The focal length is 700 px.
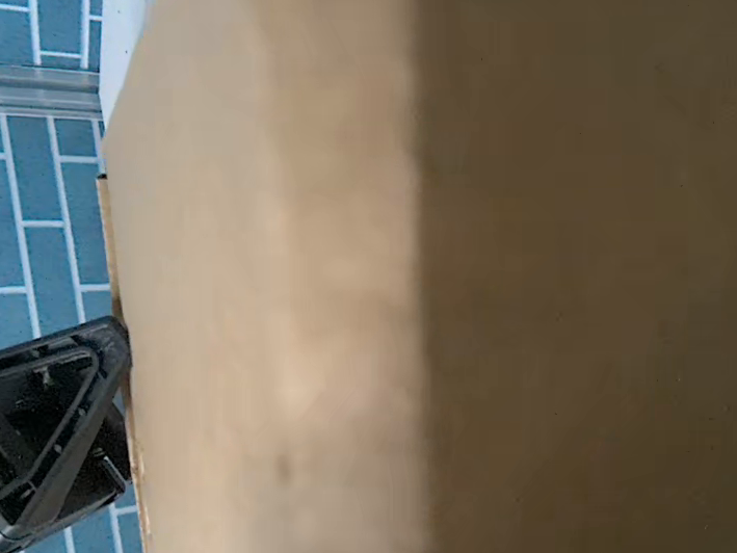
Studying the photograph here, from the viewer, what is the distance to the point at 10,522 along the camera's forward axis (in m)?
0.27

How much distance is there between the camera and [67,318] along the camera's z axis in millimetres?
777

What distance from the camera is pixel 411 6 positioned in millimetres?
46

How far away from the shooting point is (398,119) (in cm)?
4.6

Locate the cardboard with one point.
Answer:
(536, 437)

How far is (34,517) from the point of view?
0.27 metres

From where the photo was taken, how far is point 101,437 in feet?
1.10

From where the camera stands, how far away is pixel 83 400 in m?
0.28

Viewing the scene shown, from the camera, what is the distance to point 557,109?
47 mm
